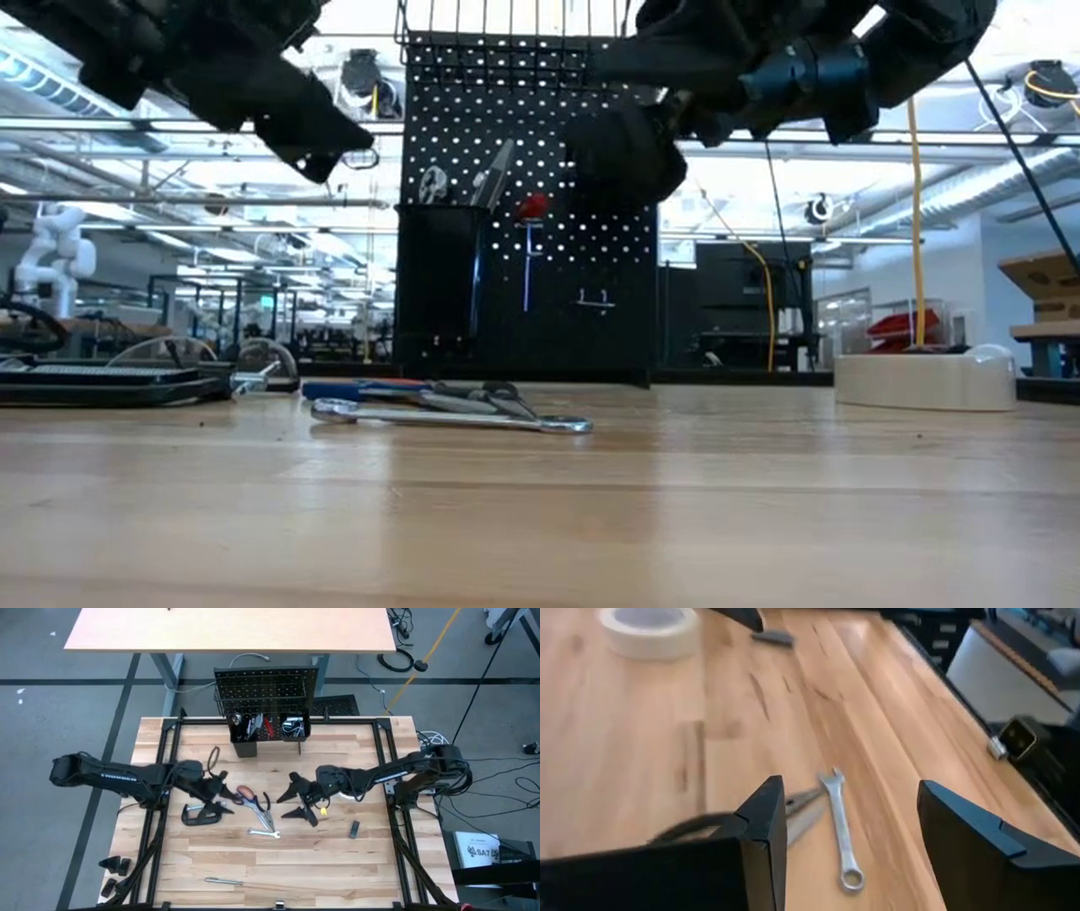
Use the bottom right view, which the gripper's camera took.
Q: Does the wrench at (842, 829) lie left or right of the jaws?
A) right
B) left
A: B
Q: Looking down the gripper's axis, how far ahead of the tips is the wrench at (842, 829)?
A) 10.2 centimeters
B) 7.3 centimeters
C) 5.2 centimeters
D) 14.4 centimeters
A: D
